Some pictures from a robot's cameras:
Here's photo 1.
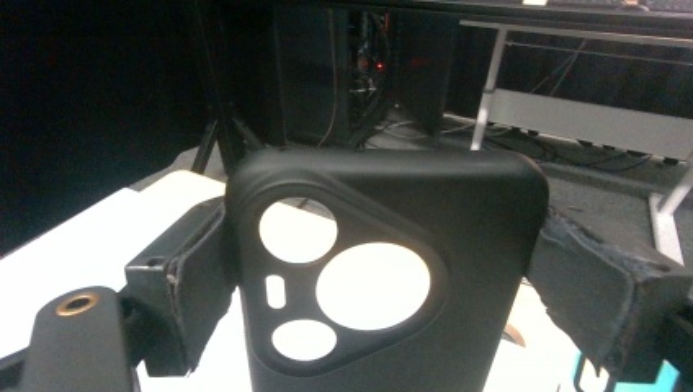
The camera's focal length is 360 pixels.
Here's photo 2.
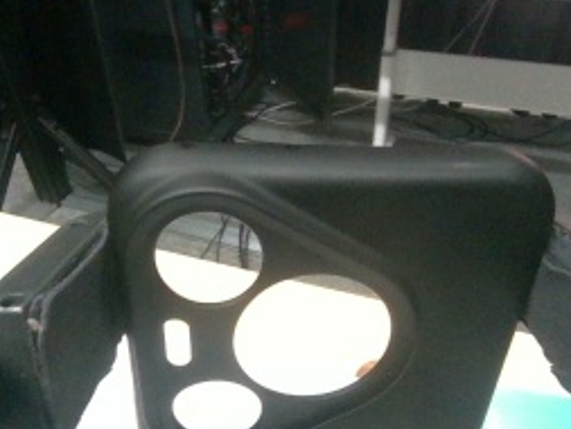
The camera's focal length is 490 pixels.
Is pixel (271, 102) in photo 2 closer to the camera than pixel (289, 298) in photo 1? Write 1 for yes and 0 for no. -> 0
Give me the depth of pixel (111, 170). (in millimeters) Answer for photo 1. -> 1287
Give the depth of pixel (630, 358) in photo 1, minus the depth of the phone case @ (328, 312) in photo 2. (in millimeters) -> -374
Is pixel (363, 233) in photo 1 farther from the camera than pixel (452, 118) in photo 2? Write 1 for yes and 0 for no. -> 0
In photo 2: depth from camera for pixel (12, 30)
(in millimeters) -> 1274
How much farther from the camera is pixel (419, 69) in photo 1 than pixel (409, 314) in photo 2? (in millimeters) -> 1612
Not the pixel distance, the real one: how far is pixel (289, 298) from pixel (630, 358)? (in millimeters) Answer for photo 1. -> 69
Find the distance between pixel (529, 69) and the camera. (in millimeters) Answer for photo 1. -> 1574
